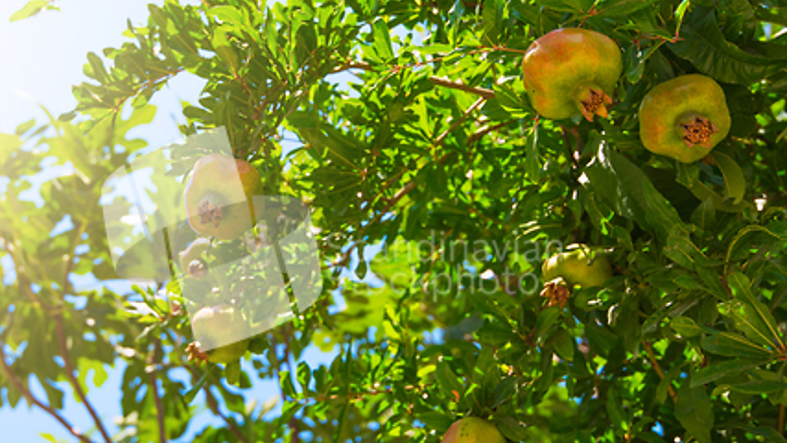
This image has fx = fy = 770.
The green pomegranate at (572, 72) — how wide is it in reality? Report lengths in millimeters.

About 75 millimeters.

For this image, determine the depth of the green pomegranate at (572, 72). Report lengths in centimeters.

About 58.4 centimeters.

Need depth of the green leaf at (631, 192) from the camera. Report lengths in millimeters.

About 646 millimeters.

